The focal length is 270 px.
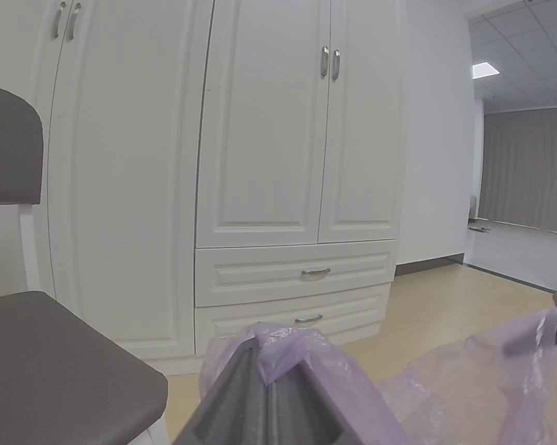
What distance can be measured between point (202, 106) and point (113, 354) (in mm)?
613

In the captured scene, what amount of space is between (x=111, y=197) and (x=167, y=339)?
0.45m

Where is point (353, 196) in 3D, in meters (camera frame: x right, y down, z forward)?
(0.264, -0.089, 0.920)

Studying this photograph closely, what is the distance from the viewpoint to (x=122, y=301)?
0.67 meters

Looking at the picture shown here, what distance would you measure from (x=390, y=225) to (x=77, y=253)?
105.4 centimetres

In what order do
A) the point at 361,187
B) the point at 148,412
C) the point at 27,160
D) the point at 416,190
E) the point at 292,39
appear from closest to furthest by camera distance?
1. the point at 148,412
2. the point at 27,160
3. the point at 292,39
4. the point at 361,187
5. the point at 416,190

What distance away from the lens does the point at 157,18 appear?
0.56m

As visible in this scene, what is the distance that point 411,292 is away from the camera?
63.79 inches

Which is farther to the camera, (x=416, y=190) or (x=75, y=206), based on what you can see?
(x=416, y=190)

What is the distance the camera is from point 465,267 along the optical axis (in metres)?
2.15

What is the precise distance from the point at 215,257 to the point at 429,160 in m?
1.83

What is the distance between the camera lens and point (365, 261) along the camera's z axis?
0.99 meters

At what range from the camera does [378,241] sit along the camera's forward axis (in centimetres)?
99.8

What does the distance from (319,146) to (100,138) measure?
63.6 cm

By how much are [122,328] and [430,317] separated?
1403 millimetres

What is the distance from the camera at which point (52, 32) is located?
0.45 metres

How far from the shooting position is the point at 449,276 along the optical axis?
1.91m

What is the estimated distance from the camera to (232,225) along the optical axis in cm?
76.0

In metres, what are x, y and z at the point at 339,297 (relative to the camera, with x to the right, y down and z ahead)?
(0.229, 0.280, 0.975)

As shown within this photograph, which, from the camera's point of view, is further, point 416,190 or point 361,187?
point 416,190

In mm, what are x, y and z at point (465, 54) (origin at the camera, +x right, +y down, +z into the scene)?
(1796, -1549, 1936)

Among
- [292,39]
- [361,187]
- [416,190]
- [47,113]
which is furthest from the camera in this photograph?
[416,190]

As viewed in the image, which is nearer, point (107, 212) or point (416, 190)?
point (107, 212)
